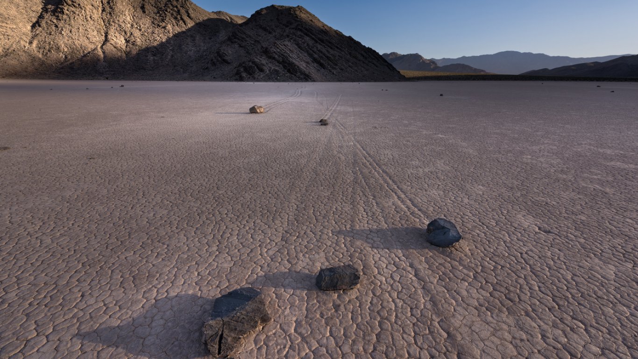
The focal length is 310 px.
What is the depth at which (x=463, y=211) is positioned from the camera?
3043 millimetres

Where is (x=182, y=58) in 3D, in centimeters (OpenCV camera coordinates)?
(-2536, -2249, 5866)

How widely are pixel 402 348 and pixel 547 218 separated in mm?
2158

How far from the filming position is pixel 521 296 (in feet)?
6.25

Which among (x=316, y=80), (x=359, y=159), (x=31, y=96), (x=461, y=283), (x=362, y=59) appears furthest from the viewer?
(x=362, y=59)

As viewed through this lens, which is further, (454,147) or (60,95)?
(60,95)

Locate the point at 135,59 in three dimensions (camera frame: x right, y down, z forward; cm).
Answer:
(-3230, -2111, 5550)

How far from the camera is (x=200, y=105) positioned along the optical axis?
11.8m

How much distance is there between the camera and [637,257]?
227 cm

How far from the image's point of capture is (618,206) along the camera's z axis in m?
3.06

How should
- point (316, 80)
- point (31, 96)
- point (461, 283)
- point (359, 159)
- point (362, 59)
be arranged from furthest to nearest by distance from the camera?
1. point (362, 59)
2. point (316, 80)
3. point (31, 96)
4. point (359, 159)
5. point (461, 283)

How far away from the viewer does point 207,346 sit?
1500mm

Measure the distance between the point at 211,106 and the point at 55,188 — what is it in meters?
8.35

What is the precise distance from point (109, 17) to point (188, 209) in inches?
2776

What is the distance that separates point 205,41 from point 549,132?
6736cm

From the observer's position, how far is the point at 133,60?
55.3m

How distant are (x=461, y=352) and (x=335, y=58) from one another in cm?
6076

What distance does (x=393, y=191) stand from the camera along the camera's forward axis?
140 inches

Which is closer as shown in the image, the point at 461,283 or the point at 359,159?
the point at 461,283

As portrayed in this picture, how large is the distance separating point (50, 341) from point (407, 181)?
3.42 metres

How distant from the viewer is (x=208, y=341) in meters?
1.50

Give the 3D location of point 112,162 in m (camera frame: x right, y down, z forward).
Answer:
(-2.91, -0.24, 4.44)

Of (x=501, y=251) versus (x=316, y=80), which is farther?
(x=316, y=80)
